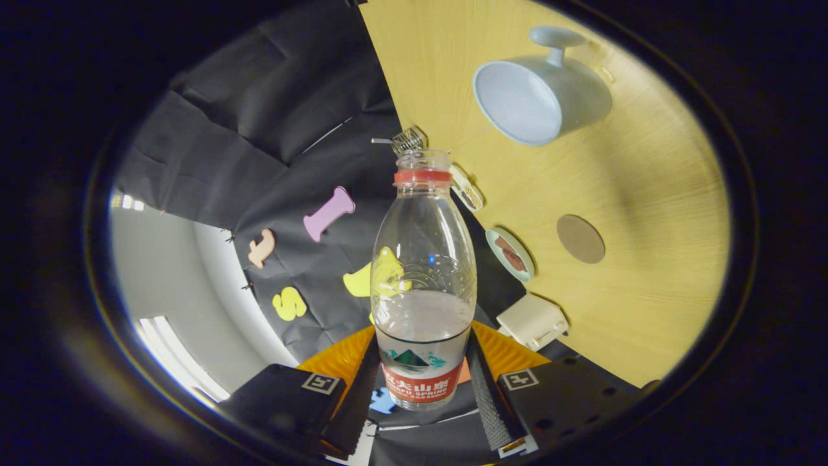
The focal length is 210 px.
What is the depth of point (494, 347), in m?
0.097
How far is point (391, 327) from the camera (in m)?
0.099
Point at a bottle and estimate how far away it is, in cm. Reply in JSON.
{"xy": [424, 269], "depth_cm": 9.6}
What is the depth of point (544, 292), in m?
0.598
